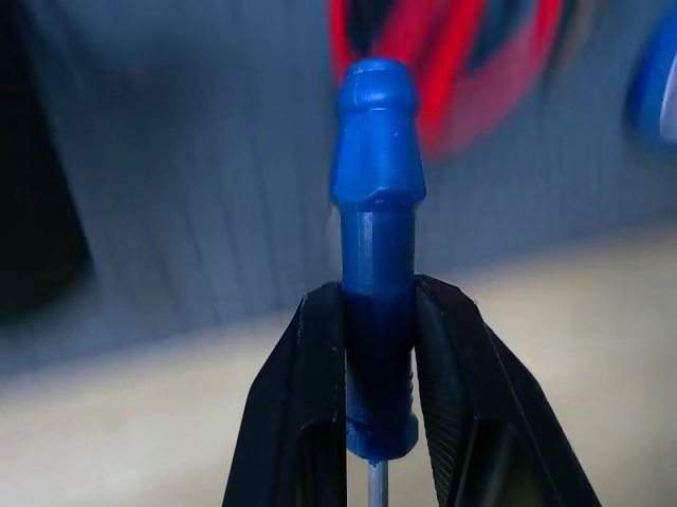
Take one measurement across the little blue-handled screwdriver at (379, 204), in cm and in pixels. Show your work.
Physical span: about 9.2 cm
Edge pixels: (370, 60), (395, 458)
Span in pixels = sqrt((395 - 370)^2 + (458 - 60)^2) = 399 px
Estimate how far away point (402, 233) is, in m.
0.088
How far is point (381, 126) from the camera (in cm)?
8.8
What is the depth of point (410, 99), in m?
0.092
